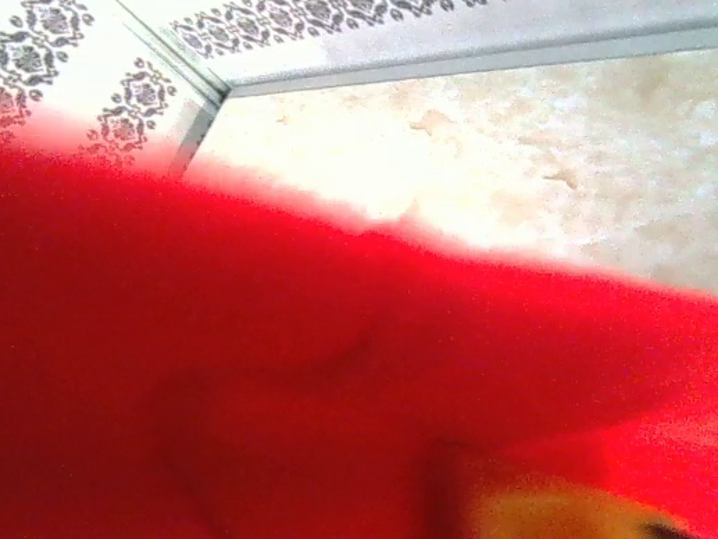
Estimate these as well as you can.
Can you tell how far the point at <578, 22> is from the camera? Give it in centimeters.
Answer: I'd estimate 45.8 cm.
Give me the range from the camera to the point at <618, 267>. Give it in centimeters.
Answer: About 34.9 cm.
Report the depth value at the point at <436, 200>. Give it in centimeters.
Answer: Roughly 46.2 cm.
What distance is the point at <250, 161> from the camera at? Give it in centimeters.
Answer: Roughly 65.4 cm.
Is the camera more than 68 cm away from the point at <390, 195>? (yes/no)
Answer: no
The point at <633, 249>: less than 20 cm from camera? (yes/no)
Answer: no
